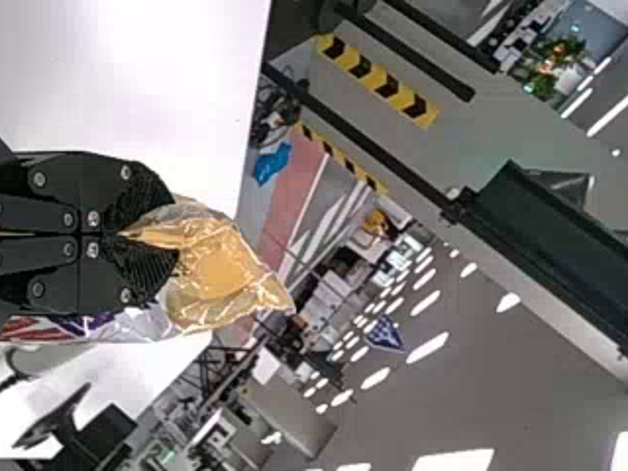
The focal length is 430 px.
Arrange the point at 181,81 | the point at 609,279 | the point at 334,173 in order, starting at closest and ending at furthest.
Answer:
the point at 181,81
the point at 609,279
the point at 334,173

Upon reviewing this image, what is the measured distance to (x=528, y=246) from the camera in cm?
153.0

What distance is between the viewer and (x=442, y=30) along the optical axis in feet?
7.74

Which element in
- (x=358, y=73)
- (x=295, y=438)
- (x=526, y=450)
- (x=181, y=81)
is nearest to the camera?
(x=181, y=81)

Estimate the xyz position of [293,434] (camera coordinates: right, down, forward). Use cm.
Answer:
(-40.3, 385.5, 821.0)

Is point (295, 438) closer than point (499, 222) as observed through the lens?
No

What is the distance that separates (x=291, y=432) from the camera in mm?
8231

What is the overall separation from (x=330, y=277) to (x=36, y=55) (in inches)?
430.92

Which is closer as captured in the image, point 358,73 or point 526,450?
point 358,73

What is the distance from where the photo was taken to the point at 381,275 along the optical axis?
1310.4 centimetres

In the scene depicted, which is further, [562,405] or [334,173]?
[334,173]

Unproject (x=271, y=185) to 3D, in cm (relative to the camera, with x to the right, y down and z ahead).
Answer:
(-34.7, -41.0, 348.2)

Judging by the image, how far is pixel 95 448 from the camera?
15.29 inches

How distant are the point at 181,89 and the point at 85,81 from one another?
0.403ft

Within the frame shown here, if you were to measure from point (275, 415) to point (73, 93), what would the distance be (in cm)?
881.1

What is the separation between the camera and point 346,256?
11.56m

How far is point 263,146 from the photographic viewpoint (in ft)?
8.64

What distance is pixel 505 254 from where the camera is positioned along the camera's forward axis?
153.5 centimetres

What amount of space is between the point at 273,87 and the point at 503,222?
1.40 m

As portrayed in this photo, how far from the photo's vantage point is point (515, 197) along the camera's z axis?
1506 millimetres

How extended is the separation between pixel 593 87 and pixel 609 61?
4.753ft

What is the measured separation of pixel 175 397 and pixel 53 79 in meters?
5.84

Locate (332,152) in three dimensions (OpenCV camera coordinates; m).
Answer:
(0.122, -0.555, 2.829)
